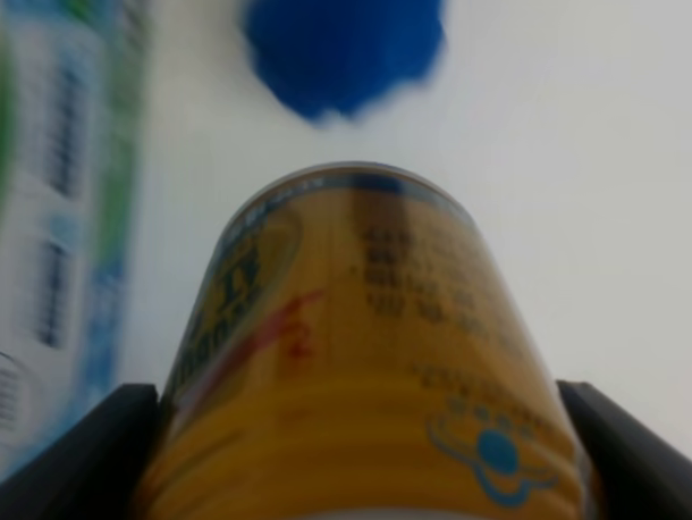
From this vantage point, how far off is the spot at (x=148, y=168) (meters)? 0.321
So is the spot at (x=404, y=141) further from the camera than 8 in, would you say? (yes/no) Yes
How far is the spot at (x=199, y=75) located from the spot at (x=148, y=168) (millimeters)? 49
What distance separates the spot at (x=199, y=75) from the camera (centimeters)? 31.4
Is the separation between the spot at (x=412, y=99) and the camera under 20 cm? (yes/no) No
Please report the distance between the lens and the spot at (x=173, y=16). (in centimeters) 31.0
